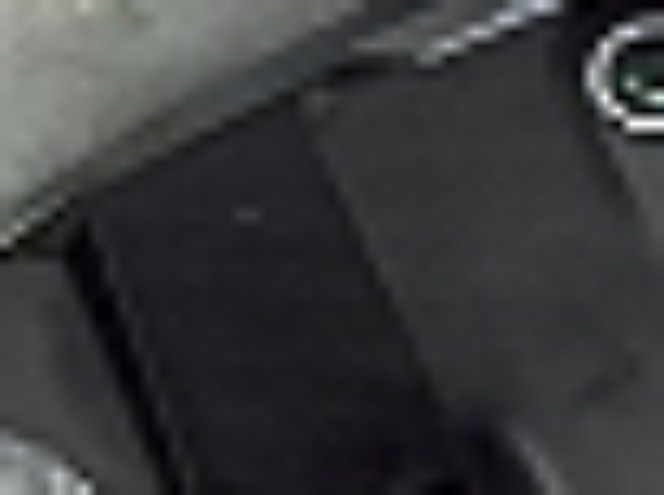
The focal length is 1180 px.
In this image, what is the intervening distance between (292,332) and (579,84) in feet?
0.765

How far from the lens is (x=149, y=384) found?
2.642ft

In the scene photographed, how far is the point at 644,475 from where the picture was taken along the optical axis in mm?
681

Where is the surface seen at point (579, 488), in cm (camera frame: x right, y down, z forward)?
(12.6, 12.7, 69.1)

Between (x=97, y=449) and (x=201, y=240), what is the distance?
159 millimetres

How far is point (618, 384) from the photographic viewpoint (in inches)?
26.50

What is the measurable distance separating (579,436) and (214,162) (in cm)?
25.6

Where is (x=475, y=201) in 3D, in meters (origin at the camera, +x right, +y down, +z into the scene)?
(0.074, -0.026, 0.673)

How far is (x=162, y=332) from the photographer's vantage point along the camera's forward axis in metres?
0.791

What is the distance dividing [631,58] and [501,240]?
0.382ft

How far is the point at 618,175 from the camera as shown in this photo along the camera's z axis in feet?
2.126

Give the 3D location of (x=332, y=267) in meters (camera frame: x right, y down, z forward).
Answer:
(-0.002, 0.011, 0.738)

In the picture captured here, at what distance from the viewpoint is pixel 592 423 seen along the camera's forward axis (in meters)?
0.682

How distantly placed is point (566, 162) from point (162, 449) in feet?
1.107

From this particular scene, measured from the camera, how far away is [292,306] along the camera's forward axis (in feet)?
2.471

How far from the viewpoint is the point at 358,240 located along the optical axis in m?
0.726

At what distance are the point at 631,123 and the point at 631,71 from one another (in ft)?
0.087

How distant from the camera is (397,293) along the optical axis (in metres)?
0.698
